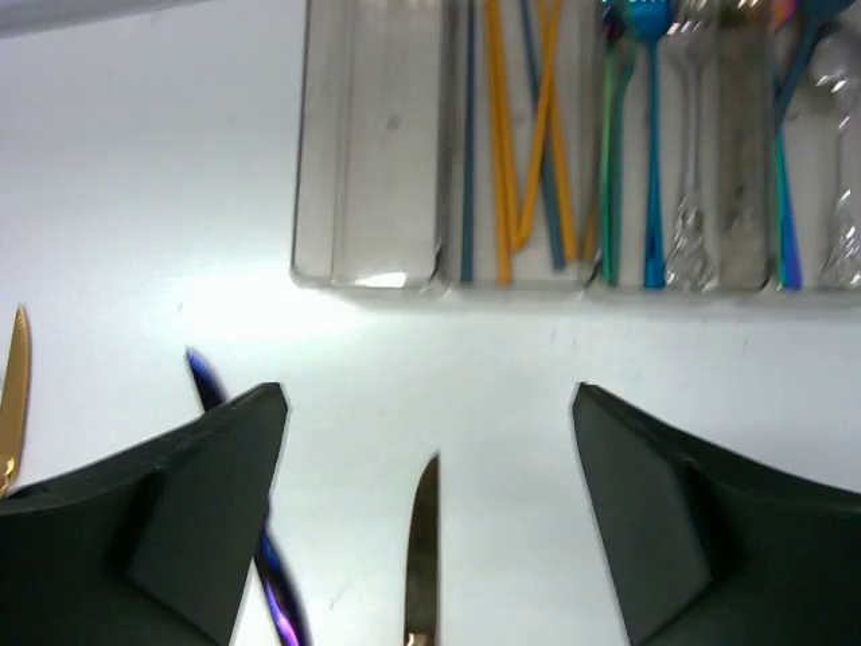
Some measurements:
**Question:** Suppose a fan blew on the teal utensil at x=650, y=26 from the side that faces the centre of the picture. Which way would it get pushed, left or right?
A: right
B: left
**Answer:** A: right

**Question:** From which side of the photo should a sideways-moving cover start so that the teal utensil at x=650, y=26 stays visible longer than the copper knife at x=423, y=551, right or left?
A: left
B: right
**Answer:** A: left

